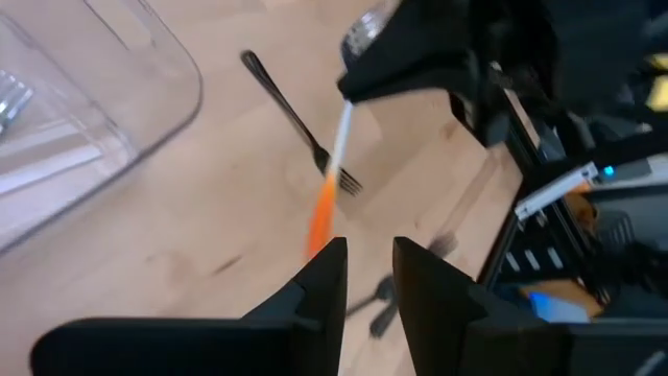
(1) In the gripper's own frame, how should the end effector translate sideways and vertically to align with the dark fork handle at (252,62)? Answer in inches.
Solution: left 3.7, up 2.4
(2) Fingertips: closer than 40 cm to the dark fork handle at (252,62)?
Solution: yep
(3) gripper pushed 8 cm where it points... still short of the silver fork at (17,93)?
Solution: yep
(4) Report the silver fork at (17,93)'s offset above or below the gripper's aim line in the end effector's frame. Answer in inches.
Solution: up 1.6
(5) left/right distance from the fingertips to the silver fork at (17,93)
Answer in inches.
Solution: left 8.2
